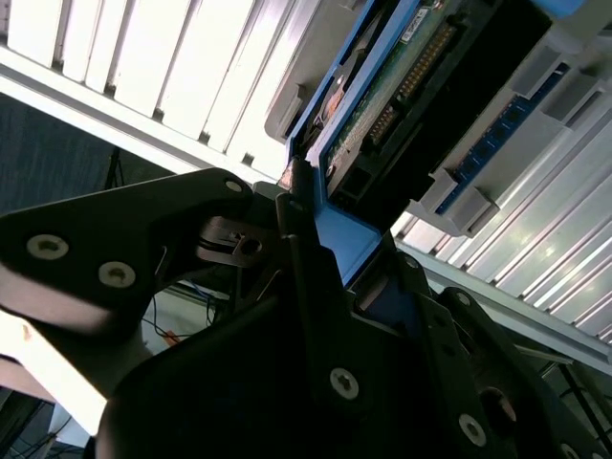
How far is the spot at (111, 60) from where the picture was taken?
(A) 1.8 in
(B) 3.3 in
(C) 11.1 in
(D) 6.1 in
(C)
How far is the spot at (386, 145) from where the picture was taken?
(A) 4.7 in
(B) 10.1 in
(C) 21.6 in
(A)
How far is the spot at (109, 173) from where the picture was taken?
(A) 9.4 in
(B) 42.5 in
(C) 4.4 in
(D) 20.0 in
(B)
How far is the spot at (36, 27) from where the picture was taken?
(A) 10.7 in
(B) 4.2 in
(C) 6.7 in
(A)
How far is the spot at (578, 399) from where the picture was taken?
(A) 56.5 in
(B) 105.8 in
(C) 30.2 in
(A)
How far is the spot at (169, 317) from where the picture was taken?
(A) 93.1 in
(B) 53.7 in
(B)
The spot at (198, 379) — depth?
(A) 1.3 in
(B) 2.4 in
(B)
